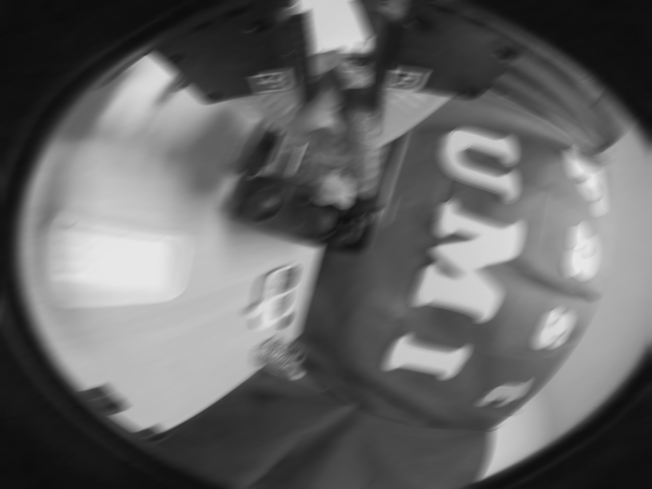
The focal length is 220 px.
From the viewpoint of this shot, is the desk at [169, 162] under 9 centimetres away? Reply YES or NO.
NO.

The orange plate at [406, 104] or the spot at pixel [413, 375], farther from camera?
The spot at pixel [413, 375].

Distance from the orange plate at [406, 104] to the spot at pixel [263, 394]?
About 98.1 centimetres.

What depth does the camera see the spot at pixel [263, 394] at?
About 65.0 centimetres.

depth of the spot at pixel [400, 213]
About 62.4 centimetres.

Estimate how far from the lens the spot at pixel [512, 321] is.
About 50.8 centimetres.

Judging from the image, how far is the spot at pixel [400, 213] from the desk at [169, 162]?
About 58.8 centimetres.

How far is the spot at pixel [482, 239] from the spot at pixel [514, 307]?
About 30.5 centimetres.

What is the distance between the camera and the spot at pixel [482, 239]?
About 54.0 centimetres.

